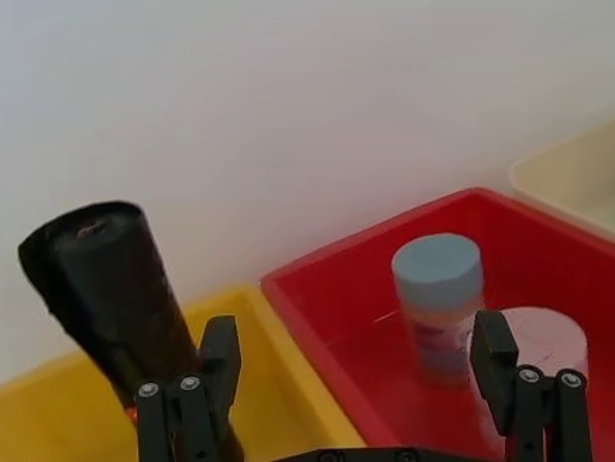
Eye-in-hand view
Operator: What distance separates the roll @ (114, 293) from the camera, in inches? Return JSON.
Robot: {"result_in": 9.4}
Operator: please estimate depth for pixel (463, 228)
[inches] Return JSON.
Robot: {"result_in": 15.8}
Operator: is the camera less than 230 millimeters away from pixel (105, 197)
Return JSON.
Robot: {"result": false}
